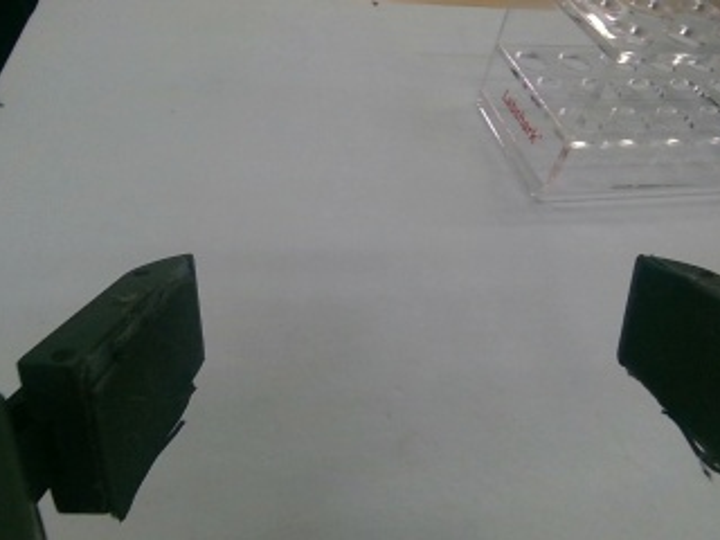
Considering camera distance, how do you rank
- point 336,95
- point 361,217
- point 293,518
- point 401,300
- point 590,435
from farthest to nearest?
point 336,95
point 361,217
point 401,300
point 590,435
point 293,518

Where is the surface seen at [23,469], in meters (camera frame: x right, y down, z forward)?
(-0.039, 0.023, 0.056)

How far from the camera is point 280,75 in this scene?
0.263 metres

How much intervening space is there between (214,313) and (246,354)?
19 mm

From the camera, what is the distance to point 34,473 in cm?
6.1

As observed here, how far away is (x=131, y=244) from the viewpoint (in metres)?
0.178

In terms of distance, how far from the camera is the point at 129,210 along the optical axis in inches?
7.42

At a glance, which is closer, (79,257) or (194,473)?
(194,473)

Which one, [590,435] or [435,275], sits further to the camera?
[435,275]

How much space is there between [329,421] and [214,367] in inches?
1.55

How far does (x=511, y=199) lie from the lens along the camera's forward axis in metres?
0.221

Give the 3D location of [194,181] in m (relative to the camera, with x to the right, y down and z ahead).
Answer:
(-0.069, -0.037, 0.203)

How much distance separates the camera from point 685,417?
0.084 metres

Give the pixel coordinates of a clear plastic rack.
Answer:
(658, 124)

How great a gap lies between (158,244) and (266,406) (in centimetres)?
7.6

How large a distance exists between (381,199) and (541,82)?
0.096 meters

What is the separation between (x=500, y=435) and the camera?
0.149 m

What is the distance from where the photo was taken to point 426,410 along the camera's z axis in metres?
0.151
